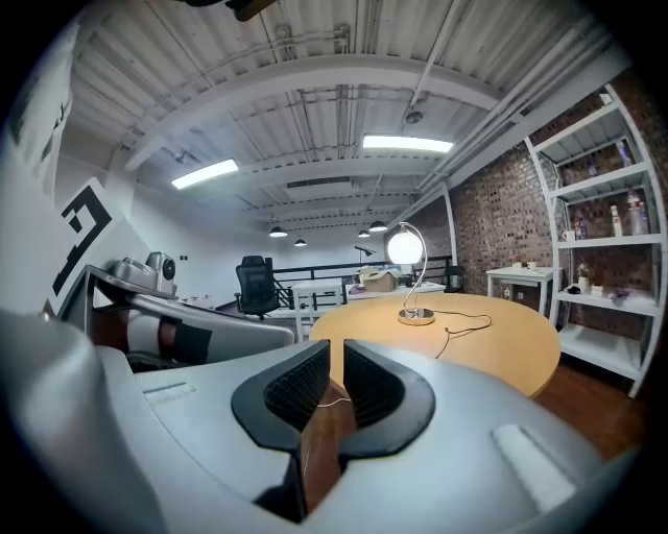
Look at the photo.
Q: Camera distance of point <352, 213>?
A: 4.84 meters
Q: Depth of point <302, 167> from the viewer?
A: 2.76 meters
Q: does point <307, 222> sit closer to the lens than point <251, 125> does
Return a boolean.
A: false
